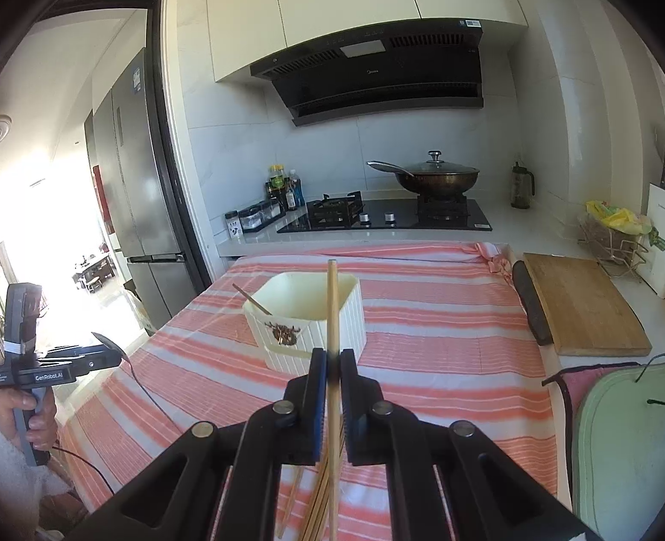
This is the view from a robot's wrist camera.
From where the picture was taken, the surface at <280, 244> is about 858 mm away.
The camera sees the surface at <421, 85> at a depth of 818 mm.
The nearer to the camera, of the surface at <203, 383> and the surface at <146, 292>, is the surface at <203, 383>.
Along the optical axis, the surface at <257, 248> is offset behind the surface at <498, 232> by 249 mm.
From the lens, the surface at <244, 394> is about 370 mm away.
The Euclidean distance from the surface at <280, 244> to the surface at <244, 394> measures 565 mm.
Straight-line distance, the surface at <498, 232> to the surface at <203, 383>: 829 mm.
